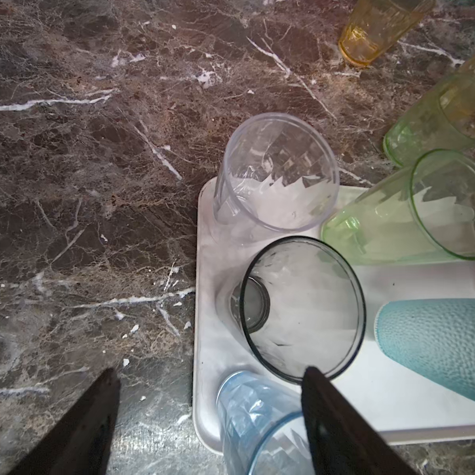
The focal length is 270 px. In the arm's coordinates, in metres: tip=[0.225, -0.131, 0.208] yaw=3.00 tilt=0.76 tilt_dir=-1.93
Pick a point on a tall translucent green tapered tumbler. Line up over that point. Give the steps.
Tall translucent green tapered tumbler: at (454, 203)
Where the gripper would land: (172, 333)
Offset right in the image ≈ 0.224 m
Offset up in the image ≈ 0.102 m
Image right, in the arm's axes = (cos(yaw), sin(yaw)) = (cos(3.00), sin(3.00)) = (-0.990, 0.141)
Image up, in the arm's axes = (-sin(yaw), cos(yaw)) = (-0.141, -0.990)
Move = offset right · image right + offset up · image up = 0.224 · (-0.990, 0.141) + 0.102 · (-0.141, -0.990) = (-0.236, -0.069) m
New position = tip + move = (0.225, -0.131) + (-0.236, -0.069) = (-0.011, -0.200) m
Distance to move = √((-0.236)² + (-0.069)²) = 0.246 m
Lined up before the move (within 0.02 m)? 0.246 ≥ 0.02, so no
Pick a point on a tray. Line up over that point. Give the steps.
Tray: at (415, 411)
Where the gripper would land: (172, 333)
Offset right in the image ≈ 0.279 m
Offset up in the image ≈ -0.085 m
Image right, in the arm's axes = (cos(yaw), sin(yaw)) = (cos(3.00), sin(3.00)) = (-0.990, 0.141)
Image up, in the arm's axes = (-sin(yaw), cos(yaw)) = (-0.141, -0.990)
Move = offset right · image right + offset up · image up = 0.279 · (-0.990, 0.141) + (-0.085) · (-0.141, -0.990) = (-0.264, 0.123) m
New position = tip + move = (0.225, -0.131) + (-0.264, 0.123) = (-0.039, -0.008) m
Distance to move = √((-0.264)² + 0.123²) = 0.291 m
Lined up before the move (within 0.02 m)? 0.291 ≥ 0.02, so no
